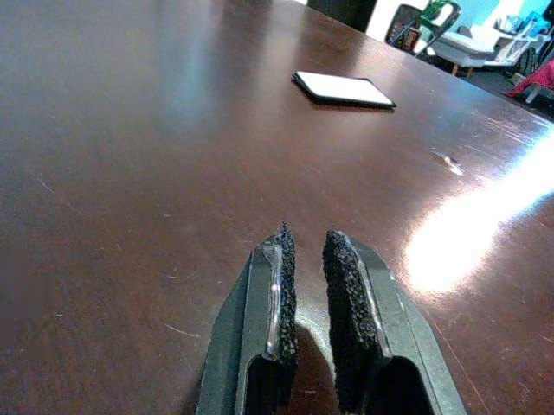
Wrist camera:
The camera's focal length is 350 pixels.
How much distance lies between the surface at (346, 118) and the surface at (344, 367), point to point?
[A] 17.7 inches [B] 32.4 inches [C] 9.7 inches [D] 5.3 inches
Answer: [C] 9.7 inches
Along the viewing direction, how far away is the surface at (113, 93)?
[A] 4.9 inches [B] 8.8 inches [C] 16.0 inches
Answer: [B] 8.8 inches
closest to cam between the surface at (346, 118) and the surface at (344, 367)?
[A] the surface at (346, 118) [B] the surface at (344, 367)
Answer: [B] the surface at (344, 367)
